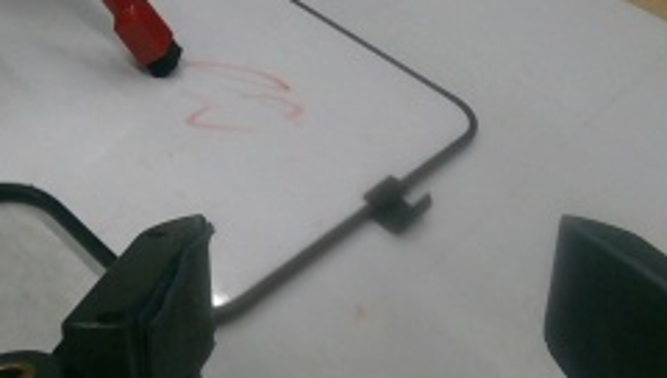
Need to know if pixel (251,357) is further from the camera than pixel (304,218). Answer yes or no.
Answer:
no
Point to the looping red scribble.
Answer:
(248,95)
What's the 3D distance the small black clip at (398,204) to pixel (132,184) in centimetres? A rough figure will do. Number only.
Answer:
9
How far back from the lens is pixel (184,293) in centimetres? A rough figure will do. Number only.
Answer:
9
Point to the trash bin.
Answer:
no trash bin visible
